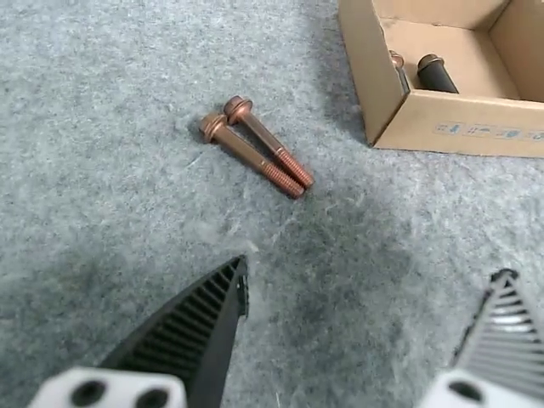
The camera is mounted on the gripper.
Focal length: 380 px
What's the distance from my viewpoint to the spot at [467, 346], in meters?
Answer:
I'd say 0.08 meters.
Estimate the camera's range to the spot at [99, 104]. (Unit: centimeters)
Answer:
Looks like 24 centimeters.
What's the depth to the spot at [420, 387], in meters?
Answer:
0.19 meters.
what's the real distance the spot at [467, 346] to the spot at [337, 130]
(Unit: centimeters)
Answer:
I'd say 20 centimeters.
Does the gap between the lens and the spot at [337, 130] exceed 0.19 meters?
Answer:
Yes
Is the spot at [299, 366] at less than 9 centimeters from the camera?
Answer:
No
